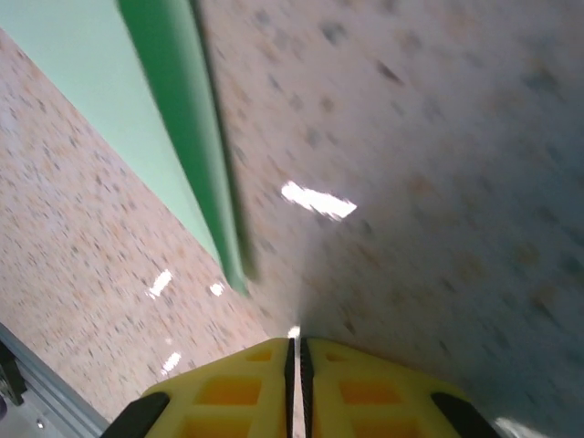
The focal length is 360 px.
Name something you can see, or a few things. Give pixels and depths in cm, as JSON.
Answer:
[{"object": "speckled table", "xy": [411, 182], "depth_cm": 6.3}, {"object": "plane", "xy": [173, 119], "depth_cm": 8.8}]

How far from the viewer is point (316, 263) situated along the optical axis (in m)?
0.081

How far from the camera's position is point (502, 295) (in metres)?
0.061

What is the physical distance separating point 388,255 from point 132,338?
12.8 centimetres

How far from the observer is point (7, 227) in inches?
7.30

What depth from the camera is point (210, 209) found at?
3.62 inches

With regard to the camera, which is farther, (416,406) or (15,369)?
(15,369)

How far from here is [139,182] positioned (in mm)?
107

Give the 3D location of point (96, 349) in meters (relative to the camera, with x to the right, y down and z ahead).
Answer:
(-0.103, 0.066, 0.184)

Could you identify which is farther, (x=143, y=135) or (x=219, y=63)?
(x=143, y=135)

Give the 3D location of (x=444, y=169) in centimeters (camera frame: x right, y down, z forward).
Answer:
(2.5, -0.9, 5.9)

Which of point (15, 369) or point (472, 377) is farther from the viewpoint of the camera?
point (15, 369)

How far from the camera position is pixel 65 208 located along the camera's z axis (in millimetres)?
140

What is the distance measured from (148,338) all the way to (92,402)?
12.7 cm

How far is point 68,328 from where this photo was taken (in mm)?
195

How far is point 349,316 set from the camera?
0.082 metres

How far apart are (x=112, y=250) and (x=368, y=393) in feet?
0.345

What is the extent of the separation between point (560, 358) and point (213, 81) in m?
0.085
